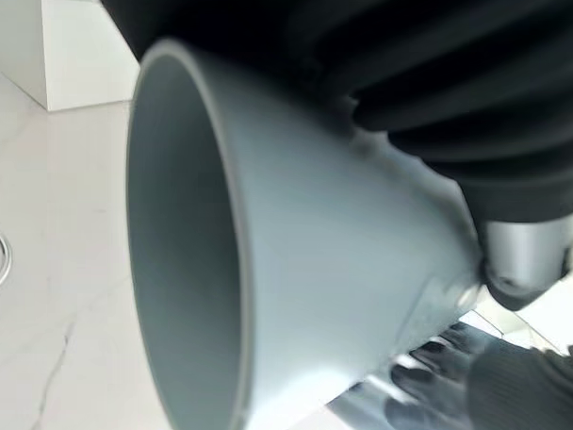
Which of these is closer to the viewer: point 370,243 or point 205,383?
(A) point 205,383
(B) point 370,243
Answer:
(B) point 370,243
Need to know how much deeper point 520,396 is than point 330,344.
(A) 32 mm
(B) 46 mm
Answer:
(A) 32 mm
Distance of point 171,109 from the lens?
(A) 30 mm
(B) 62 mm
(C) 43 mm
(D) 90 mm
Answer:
(D) 90 mm
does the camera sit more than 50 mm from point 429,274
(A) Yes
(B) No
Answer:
(A) Yes
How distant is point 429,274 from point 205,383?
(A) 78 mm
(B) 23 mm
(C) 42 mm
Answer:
(A) 78 mm
